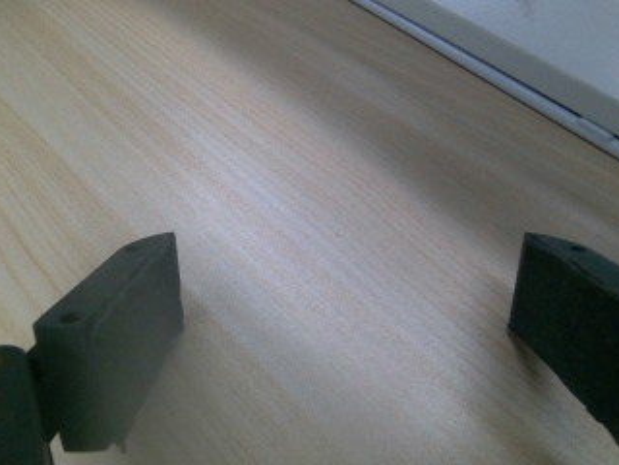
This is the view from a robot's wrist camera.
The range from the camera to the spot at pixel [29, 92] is 13.6 cm.
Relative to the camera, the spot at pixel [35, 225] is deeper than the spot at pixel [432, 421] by 2.3 cm.
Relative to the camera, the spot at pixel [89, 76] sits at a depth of 14.0 cm.
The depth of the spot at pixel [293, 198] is 11.6 cm.
